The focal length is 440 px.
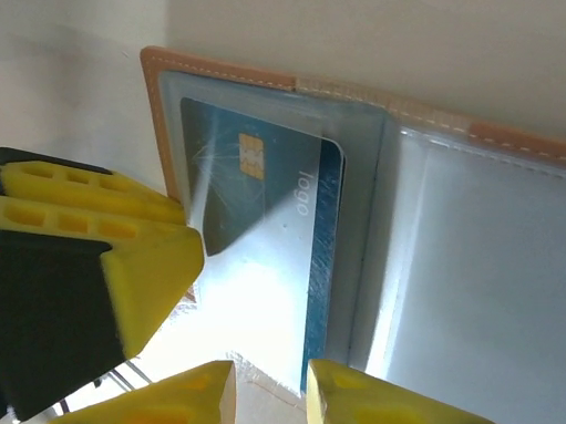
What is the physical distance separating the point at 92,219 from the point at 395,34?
92 millimetres

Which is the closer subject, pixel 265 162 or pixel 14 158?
pixel 265 162

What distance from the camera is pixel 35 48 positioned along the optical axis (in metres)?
0.188

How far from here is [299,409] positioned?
0.560 ft

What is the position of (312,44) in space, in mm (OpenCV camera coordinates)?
(7, -39, 103)

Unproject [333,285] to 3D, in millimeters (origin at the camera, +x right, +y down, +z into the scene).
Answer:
(13, 20, 116)

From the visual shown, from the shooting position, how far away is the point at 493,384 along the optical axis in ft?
0.319

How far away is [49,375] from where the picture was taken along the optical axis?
11.2 cm

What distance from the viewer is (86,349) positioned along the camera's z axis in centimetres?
11.4

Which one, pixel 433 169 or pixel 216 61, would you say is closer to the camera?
pixel 433 169

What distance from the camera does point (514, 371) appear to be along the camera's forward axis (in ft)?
0.305

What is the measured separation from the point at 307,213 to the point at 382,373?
1.93 inches

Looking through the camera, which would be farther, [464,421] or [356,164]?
[356,164]

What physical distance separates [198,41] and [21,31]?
0.118m

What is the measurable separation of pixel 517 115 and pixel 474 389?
0.062m

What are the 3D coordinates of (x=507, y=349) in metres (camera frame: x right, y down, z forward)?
(0.047, 0.029, 0.092)

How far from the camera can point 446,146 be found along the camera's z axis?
0.278 ft

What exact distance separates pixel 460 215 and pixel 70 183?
0.382 ft

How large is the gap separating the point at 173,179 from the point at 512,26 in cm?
10.9

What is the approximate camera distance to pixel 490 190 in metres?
0.082

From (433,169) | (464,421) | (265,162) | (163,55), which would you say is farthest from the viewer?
(163,55)

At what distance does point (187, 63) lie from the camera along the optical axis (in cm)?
13.1

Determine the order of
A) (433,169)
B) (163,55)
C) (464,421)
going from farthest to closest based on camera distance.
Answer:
(163,55) → (433,169) → (464,421)
